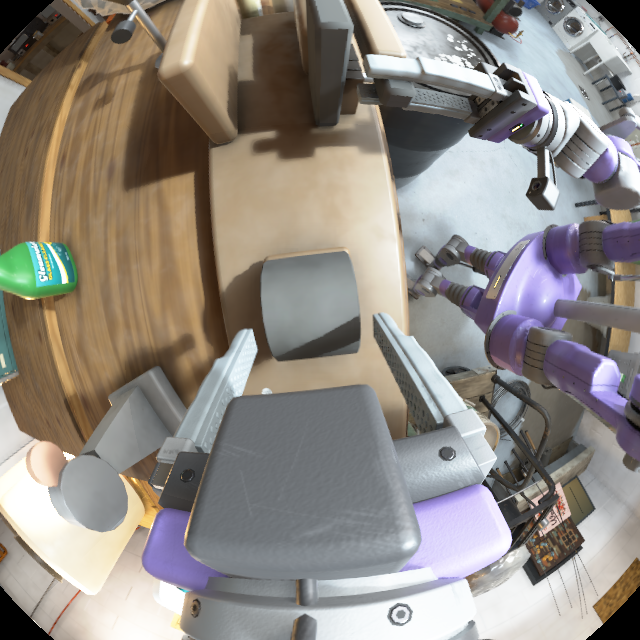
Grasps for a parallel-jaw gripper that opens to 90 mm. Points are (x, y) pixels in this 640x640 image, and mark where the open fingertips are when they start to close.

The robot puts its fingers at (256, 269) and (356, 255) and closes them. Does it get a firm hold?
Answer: Yes

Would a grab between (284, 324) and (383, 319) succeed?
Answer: No

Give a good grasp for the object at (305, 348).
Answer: [[258, 314], [365, 301]]

